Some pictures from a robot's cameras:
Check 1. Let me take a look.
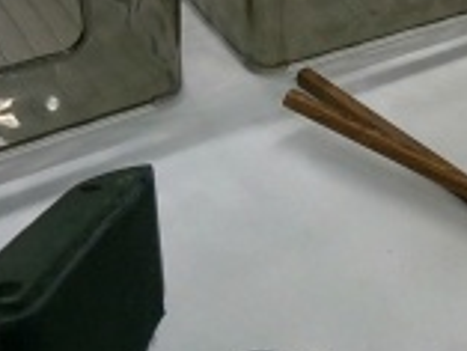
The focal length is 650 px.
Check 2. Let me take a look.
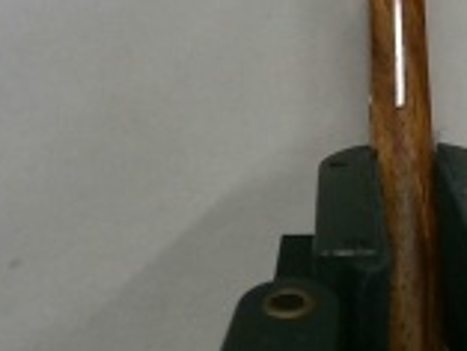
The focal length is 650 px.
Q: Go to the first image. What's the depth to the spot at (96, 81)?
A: Approx. 219 millimeters.
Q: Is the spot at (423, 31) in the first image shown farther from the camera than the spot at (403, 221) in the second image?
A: Yep.
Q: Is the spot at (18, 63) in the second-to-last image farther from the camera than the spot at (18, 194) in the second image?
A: Yep.
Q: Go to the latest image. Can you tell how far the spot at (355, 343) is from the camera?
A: Approx. 67 millimeters.
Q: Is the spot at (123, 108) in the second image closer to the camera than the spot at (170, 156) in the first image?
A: Yep.
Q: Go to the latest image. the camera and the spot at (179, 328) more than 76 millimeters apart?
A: Yep.
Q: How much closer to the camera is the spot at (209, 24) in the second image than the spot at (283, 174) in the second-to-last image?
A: 83 millimeters.
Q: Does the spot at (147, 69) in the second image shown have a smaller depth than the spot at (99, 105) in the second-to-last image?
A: Yep.
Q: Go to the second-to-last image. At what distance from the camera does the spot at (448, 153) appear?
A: Approx. 223 millimeters.
